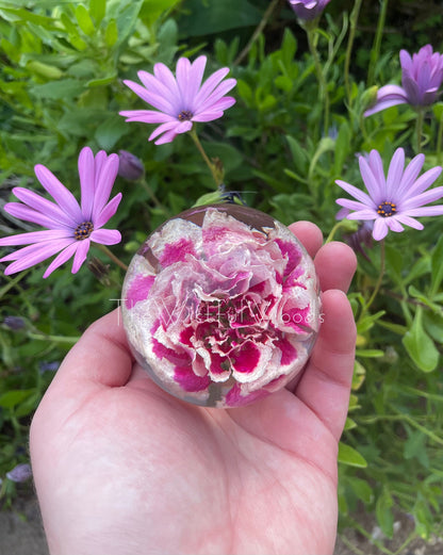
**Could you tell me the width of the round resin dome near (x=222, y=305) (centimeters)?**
7.5 cm

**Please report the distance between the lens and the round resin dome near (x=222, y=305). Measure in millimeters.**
304 mm

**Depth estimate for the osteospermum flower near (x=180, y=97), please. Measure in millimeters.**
357 mm

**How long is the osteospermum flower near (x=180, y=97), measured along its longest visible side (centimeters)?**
5.2 cm

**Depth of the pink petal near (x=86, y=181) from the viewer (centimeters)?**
32.0 cm

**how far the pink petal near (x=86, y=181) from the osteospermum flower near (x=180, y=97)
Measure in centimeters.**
6.6 cm

